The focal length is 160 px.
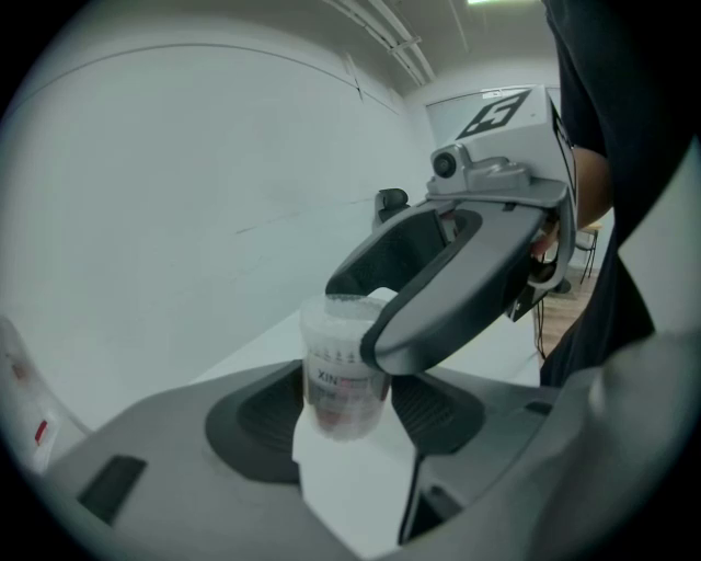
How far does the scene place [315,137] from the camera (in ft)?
2.549

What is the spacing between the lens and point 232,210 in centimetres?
54.4

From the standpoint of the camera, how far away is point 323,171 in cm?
84.7

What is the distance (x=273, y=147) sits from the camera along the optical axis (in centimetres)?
61.6

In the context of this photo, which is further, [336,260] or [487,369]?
[336,260]

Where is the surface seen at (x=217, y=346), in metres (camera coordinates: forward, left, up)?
(0.526, 0.521, -0.263)

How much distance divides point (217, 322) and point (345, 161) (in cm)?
115.9

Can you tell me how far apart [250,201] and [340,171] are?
0.613 meters

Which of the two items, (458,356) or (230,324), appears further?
(230,324)

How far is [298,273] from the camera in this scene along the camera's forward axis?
78.8 cm

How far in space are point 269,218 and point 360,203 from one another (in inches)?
26.44

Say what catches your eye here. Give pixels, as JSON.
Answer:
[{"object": "printed label", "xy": [341, 382]}]

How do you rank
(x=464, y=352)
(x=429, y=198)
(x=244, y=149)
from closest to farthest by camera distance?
(x=429, y=198)
(x=464, y=352)
(x=244, y=149)

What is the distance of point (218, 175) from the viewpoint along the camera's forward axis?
18.83 inches

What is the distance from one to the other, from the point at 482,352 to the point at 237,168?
1.005 meters

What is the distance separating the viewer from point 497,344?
293mm

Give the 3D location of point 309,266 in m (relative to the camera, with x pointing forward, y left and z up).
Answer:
(0.834, 0.205, 0.071)

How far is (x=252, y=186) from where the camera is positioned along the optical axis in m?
0.585
